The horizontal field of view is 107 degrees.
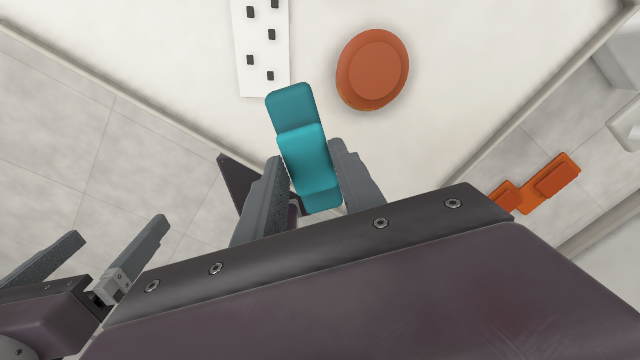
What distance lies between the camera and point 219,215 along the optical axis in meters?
1.583

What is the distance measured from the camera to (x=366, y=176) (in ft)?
0.378

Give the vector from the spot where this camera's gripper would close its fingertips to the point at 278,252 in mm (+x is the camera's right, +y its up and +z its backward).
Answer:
(-3, -36, 115)

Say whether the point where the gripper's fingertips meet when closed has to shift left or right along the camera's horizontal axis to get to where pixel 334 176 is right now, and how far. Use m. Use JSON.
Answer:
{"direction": "right", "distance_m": 0.021}

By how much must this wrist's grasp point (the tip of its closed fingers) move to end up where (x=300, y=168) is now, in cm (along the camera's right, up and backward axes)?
(-0.6, -0.6, 0.0)

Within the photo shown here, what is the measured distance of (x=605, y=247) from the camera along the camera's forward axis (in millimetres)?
1788

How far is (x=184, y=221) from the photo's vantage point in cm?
158.4

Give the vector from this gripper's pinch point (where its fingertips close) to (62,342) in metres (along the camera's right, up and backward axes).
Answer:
(-0.200, -0.146, -0.010)

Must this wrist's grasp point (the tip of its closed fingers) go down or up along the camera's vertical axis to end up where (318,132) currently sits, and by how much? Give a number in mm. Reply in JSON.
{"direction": "up", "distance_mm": 20}

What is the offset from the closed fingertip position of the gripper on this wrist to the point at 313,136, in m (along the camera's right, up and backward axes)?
(0.005, 0.017, 0.011)

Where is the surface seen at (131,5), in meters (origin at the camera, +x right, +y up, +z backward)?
(-0.301, 0.279, -0.384)

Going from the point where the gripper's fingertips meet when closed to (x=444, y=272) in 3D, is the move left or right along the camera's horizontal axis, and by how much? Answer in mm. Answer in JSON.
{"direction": "right", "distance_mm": 35}

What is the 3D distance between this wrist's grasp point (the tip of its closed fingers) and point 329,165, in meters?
0.017

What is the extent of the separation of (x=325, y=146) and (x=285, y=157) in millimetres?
31

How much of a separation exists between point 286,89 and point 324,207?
10.3 cm

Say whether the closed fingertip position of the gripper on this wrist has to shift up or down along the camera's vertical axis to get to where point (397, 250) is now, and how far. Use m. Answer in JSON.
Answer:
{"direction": "down", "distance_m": 0.032}

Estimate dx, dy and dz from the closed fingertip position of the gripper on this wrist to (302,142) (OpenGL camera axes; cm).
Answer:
(-0.4, 1.3, 0.9)

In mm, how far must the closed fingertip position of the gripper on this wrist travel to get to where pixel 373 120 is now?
354

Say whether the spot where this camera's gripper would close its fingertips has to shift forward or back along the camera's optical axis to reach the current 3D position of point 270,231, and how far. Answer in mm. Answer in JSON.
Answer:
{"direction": "back", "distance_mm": 76}

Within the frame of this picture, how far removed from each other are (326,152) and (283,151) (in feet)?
0.106
